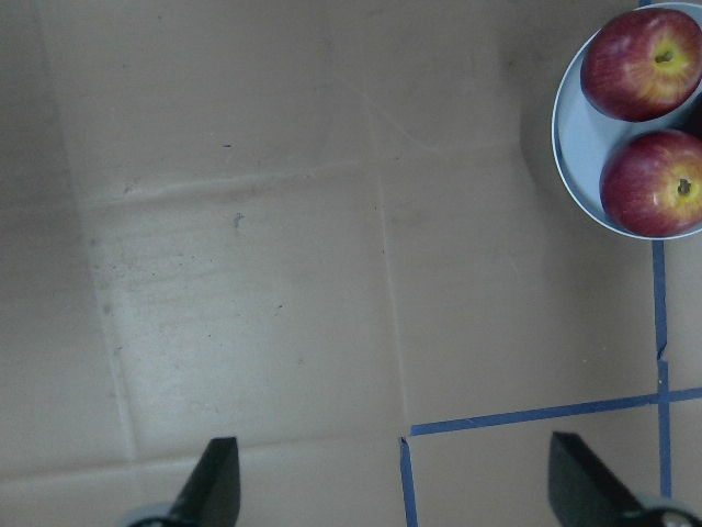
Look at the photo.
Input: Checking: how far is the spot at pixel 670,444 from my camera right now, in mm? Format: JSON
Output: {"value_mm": 464}
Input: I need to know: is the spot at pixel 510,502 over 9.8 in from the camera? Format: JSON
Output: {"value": true}
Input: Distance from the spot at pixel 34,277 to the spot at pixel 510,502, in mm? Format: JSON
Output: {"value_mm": 470}
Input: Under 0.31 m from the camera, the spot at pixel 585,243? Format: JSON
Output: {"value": false}
